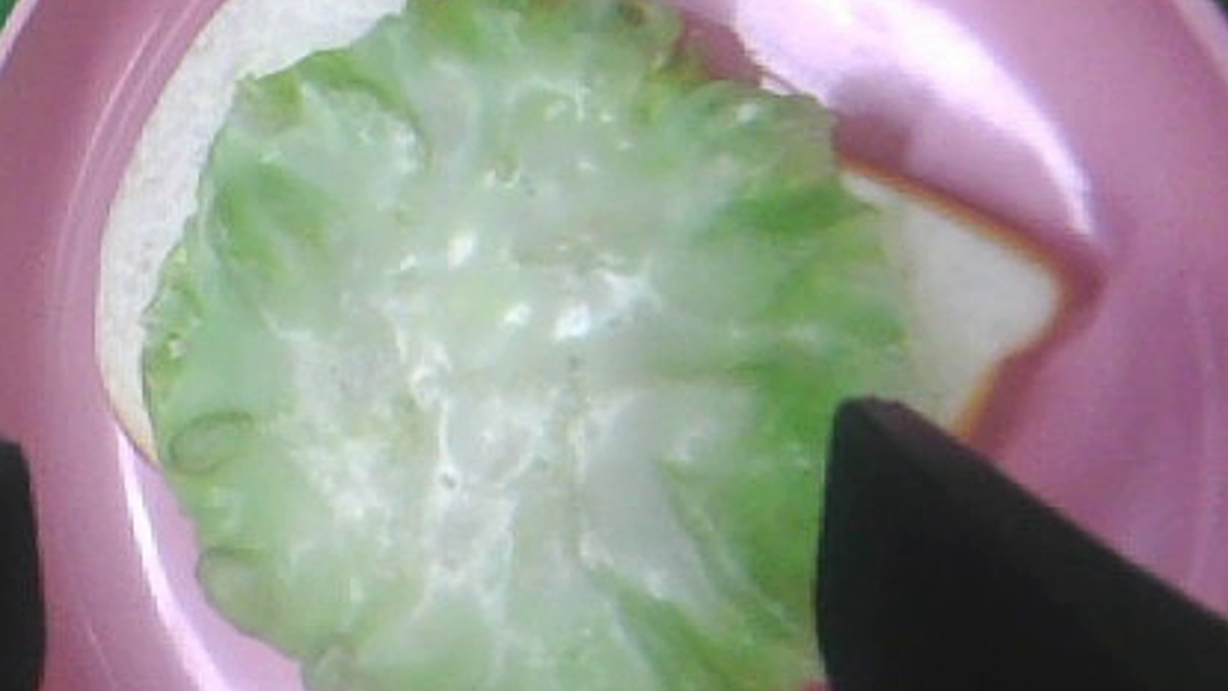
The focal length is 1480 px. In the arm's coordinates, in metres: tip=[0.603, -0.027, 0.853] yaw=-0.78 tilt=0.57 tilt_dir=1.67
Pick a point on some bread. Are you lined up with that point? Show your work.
Bread: at (932, 283)
Where the gripper would land: (687, 367)
Error right in the image ≈ 0.031 m
Error up in the image ≈ 0.013 m
Image right, in the arm's axes = (cos(yaw), sin(yaw)) = (cos(-0.78), sin(-0.78)) = (0.711, -0.703)
Image up, in the arm's axes = (-sin(yaw), cos(yaw)) = (0.703, 0.711)
Move = error right × image right + error up × image up = 0.031 × (0.711, -0.703) + 0.013 × (0.703, 0.711) = (0.031, -0.013) m
Goal = tip + move = (0.603, -0.027) + (0.031, -0.013) = (0.634, -0.040) m
Length of the move = √(0.031² + (-0.013)²) = 0.034 m
Lined up (within 0.02 m)? 0.034 ≥ 0.02, so no
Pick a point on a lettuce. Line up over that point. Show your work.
Lettuce: at (532, 369)
Where the gripper would land: (687, 367)
Error right in the image ≈ -0.022 m
Error up in the image ≈ -0.002 m
Image right, in the arm's axes = (cos(yaw), sin(yaw)) = (cos(-0.78), sin(-0.78)) = (0.711, -0.703)
Image up, in the arm's axes = (-sin(yaw), cos(yaw)) = (0.703, 0.711)
Move = error right × image right + error up × image up = -0.022 × (0.711, -0.703) + (-0.002) × (0.703, 0.711) = (-0.017, 0.014) m
Goal = tip + move = (0.603, -0.027) + (-0.017, 0.014) = (0.586, -0.013) m
Length of the move = √((-0.017)² + 0.014²) = 0.022 m
Lined up already (within 0.02 m)? 0.022 ≥ 0.02, so no
